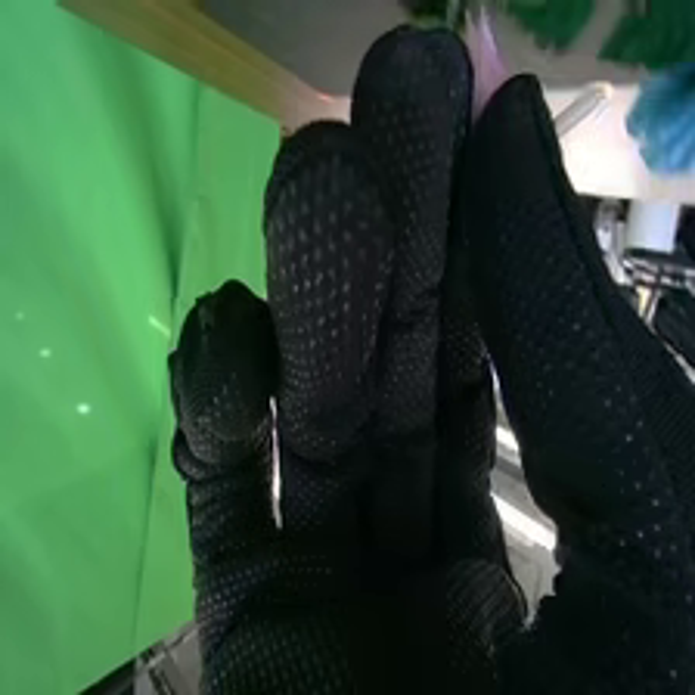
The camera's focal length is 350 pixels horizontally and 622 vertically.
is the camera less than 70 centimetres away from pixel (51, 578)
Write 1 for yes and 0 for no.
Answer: 0
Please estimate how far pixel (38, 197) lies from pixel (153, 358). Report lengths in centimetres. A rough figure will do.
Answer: 37 centimetres
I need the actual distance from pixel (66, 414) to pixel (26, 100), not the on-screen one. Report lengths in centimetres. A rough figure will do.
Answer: 44 centimetres
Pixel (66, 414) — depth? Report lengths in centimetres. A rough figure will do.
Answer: 93 centimetres
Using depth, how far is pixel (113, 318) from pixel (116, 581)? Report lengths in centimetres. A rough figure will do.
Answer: 46 centimetres
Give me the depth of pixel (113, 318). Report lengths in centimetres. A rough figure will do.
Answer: 101 centimetres
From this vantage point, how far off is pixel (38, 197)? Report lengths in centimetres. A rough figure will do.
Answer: 84 centimetres
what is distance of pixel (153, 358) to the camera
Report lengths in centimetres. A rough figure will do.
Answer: 111 centimetres
